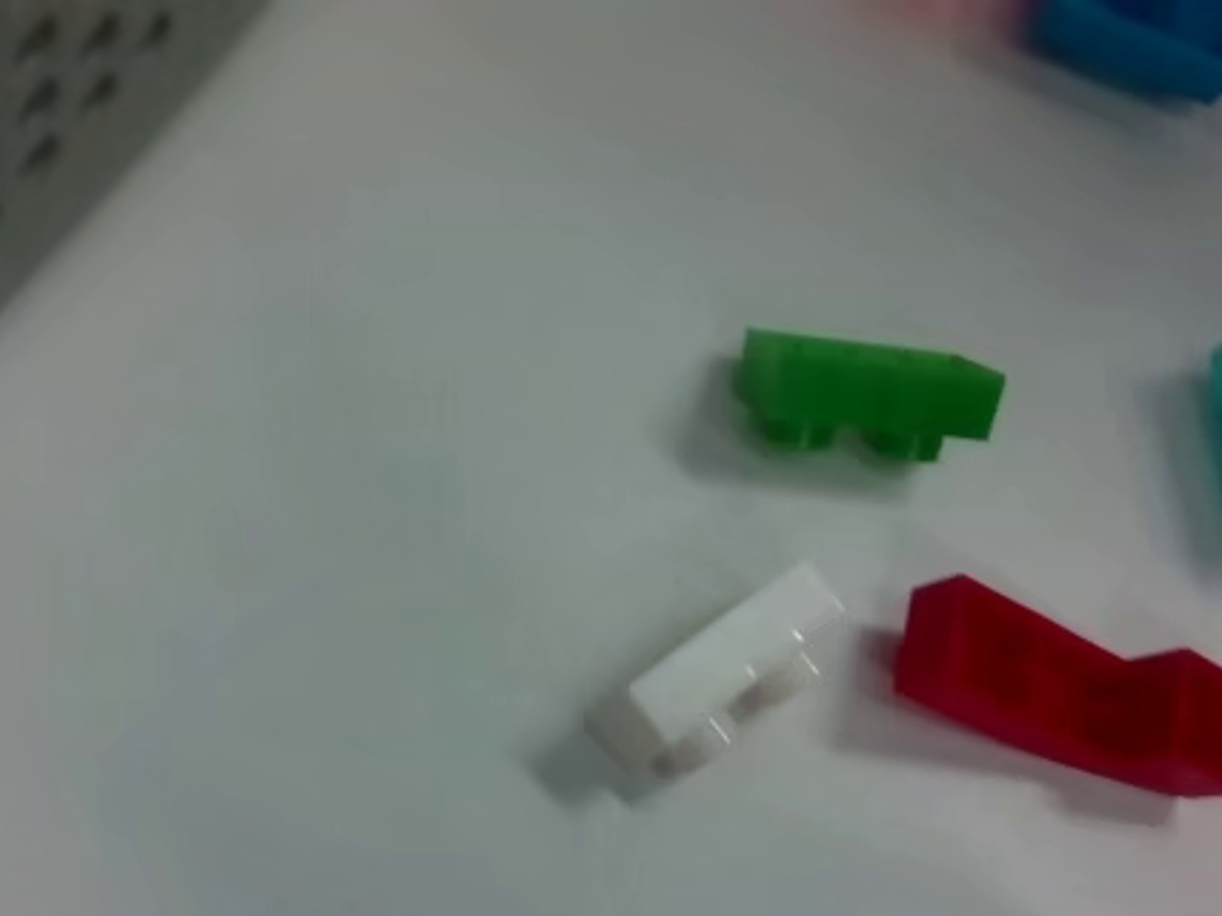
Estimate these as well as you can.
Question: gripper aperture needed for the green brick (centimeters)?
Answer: 1.2

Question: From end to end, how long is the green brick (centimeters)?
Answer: 3.4

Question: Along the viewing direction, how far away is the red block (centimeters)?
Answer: 23.2

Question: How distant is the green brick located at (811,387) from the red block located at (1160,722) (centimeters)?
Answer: 6.4

